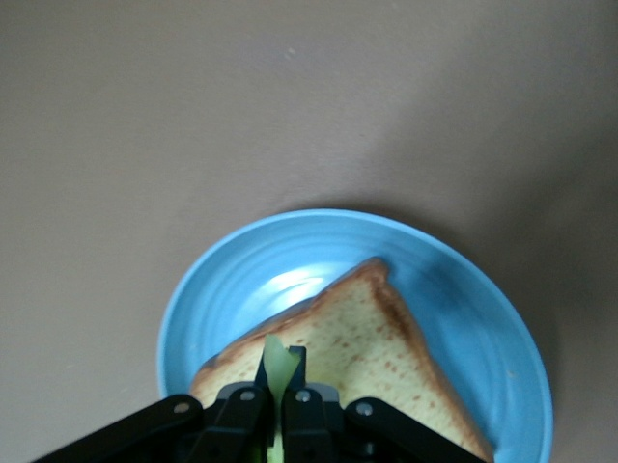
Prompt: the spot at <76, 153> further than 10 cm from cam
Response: yes

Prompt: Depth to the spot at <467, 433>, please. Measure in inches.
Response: 6.6 in

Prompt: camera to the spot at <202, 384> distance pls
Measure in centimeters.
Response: 19.1 cm

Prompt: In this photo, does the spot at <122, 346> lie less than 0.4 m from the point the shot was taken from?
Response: yes

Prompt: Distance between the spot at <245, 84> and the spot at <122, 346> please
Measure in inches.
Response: 7.9 in

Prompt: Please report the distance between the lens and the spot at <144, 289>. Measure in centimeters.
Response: 25.0 cm

